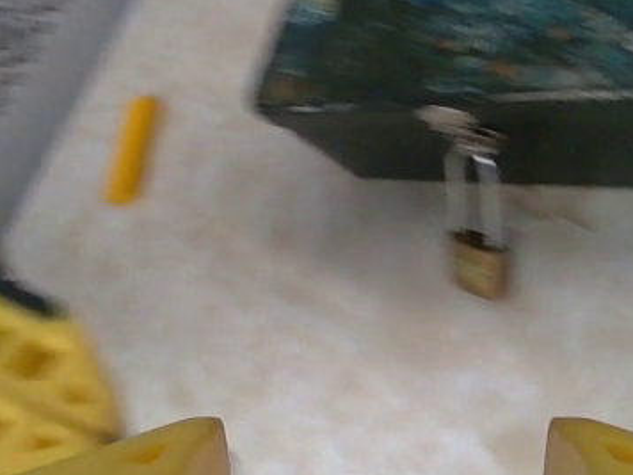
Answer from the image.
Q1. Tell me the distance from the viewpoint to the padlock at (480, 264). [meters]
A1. It's about 0.311 m away.

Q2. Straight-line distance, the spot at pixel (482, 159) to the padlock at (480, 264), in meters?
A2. Looks like 0.050 m.

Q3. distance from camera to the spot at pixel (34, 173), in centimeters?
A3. I'd say 74.5 cm.

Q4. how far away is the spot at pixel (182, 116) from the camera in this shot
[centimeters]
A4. Close to 55.9 cm.

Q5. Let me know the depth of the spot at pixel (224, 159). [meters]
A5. Roughly 0.501 m from the viewpoint.

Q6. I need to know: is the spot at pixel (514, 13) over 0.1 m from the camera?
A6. Yes

